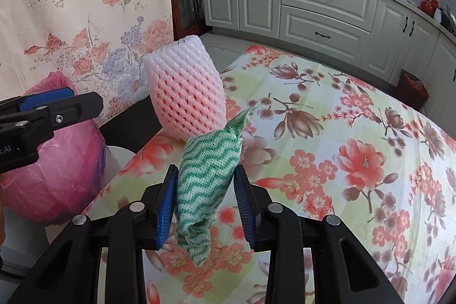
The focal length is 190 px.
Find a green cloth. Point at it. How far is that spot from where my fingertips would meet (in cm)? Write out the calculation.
Where the fingertips would meet: at (206, 177), depth: about 12.9 cm
Green cloth: at (212, 156), depth: about 10.8 cm
Forward = object depth - fingertip depth = 10.8 - 12.9 = -2.1 cm
Right of the fingertips: about 0.3 cm
Down from the fingertips: about -1.8 cm
Distance = sqrt(forward^2 + right^2 + down^2) = sqrt((-2.1)^2 + 0.3^2 + (-1.8)^2) = 2.8 cm
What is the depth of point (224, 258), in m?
0.143
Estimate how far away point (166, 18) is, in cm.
50.9
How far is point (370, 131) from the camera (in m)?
0.203
